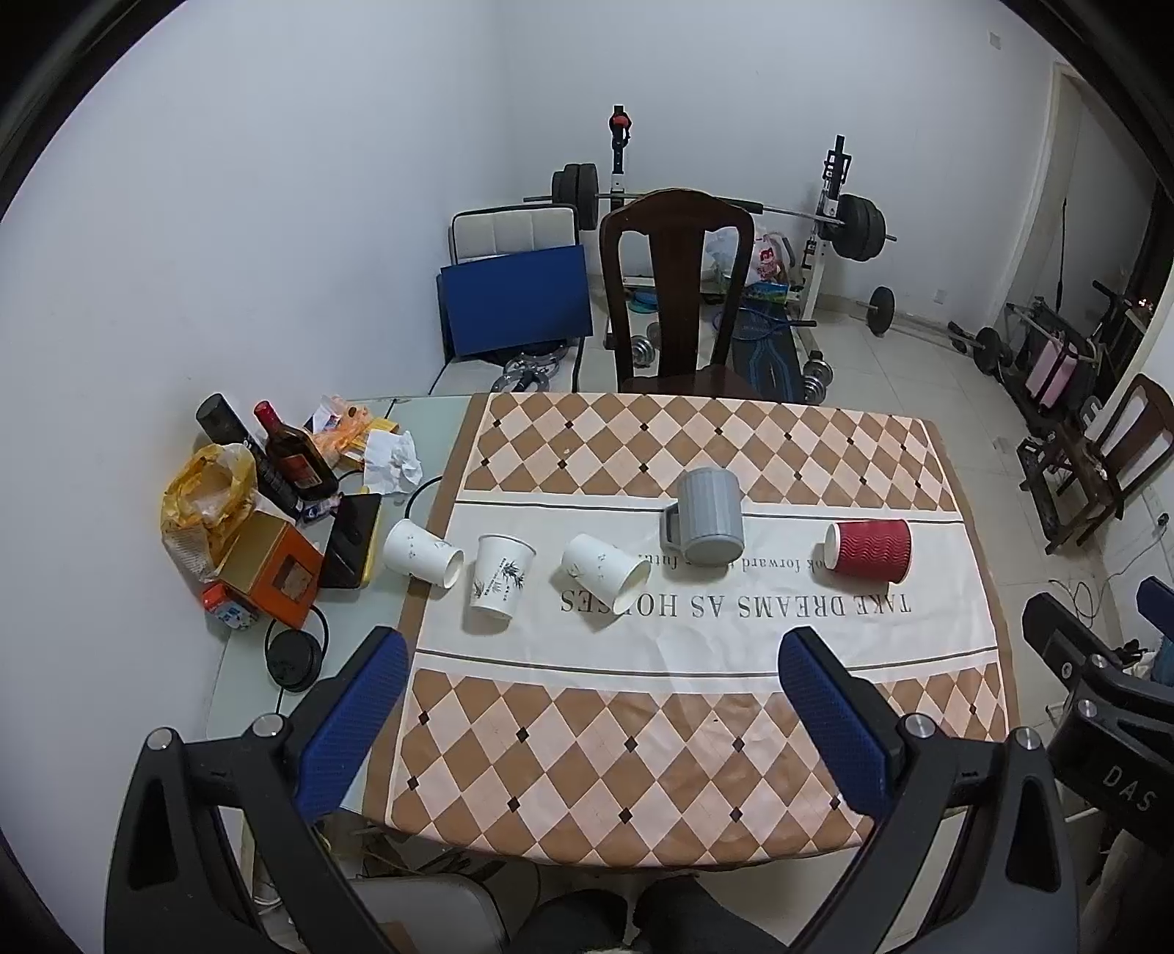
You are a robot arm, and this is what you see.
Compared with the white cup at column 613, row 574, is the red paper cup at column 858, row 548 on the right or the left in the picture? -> right
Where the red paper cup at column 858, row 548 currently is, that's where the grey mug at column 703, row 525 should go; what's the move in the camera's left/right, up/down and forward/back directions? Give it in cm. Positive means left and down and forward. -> [-20, 3, -2]
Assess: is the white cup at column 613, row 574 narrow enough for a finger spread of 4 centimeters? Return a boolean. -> False
